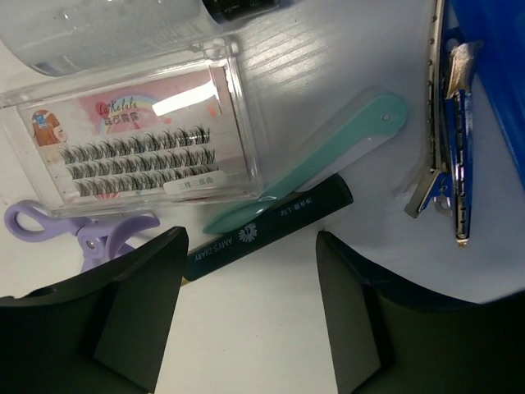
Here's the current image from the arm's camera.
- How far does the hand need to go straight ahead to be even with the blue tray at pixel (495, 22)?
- 22 millimetres
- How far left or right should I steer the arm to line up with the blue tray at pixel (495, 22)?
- right 77 millimetres
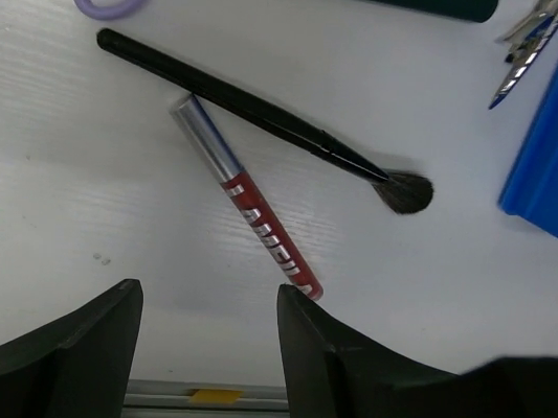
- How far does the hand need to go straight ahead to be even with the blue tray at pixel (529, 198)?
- 79 millimetres
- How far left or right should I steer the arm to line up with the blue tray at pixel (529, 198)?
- right 171 millimetres
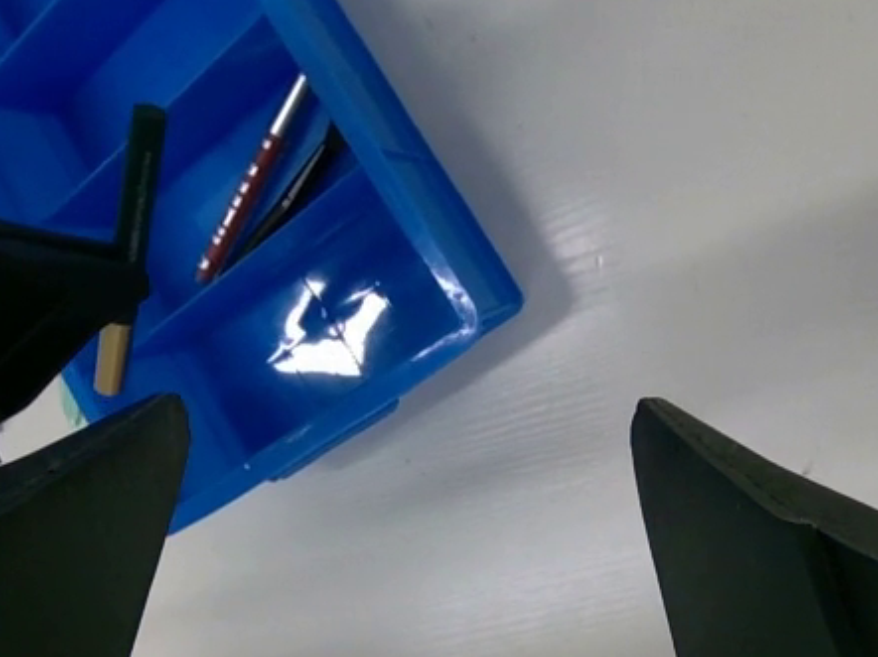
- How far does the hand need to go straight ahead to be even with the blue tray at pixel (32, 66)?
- 284 millimetres
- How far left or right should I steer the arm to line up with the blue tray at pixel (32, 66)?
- left 212 millimetres
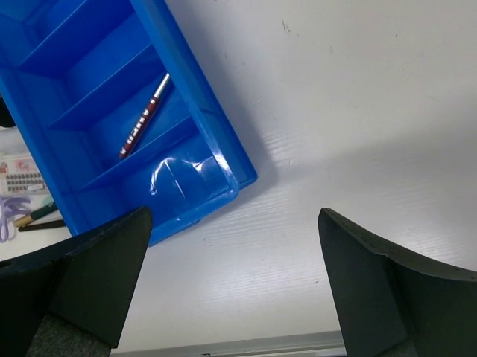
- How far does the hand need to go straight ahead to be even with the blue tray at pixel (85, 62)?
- 273 millimetres
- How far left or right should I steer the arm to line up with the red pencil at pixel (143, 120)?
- left 117 millimetres
